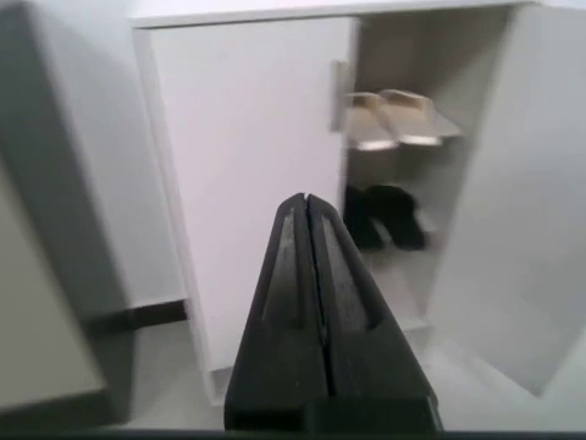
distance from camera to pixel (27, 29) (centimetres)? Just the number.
52.3
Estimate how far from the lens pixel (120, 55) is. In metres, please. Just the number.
0.623
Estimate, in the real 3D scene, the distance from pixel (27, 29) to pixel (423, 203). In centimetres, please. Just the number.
67.6
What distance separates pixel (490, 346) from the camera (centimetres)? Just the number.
69.6
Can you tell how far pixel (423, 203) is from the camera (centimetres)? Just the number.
76.2
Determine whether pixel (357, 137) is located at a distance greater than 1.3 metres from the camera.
Nope.
